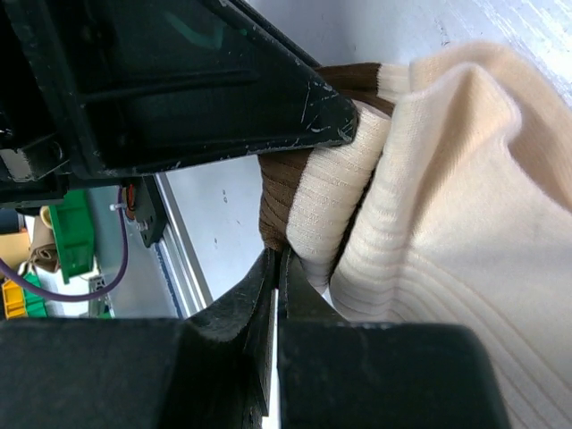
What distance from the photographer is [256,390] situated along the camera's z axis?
68 millimetres

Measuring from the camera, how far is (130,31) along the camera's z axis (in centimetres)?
9.7

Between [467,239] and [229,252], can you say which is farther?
[229,252]

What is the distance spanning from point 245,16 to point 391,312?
0.374 feet

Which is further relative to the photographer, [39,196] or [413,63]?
[39,196]

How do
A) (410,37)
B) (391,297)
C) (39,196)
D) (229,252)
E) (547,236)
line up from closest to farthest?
(547,236) → (410,37) → (391,297) → (229,252) → (39,196)

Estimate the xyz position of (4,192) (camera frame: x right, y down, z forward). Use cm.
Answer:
(-23.9, -1.7, 28.7)

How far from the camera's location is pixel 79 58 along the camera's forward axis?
0.301ft

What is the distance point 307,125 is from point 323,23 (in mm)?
51

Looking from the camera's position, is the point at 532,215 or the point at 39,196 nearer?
the point at 532,215

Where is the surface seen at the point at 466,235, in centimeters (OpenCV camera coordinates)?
(5.2, 0.7, 10.4)

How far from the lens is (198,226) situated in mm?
276

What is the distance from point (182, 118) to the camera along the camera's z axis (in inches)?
4.25

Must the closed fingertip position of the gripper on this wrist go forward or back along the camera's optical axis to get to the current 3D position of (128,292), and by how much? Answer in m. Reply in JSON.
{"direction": "forward", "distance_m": 0.420}

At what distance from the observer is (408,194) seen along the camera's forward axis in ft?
0.37

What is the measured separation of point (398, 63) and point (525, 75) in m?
0.04

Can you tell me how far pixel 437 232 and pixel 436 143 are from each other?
28 millimetres

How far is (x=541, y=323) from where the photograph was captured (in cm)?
9.9

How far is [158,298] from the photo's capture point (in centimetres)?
41.5

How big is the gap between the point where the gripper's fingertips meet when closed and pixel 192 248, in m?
0.17

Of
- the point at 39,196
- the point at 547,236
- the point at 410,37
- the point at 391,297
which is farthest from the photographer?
the point at 39,196

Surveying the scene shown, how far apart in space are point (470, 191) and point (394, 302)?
0.05 meters

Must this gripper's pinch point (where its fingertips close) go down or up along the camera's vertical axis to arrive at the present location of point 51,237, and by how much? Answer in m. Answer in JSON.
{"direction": "down", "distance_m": 0.030}

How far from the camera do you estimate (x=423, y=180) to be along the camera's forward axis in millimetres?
112

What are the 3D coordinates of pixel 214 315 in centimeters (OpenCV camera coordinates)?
(-1.7, 2.3, 7.8)

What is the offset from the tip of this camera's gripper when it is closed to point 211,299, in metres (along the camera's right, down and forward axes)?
(-0.061, 0.052, 0.133)
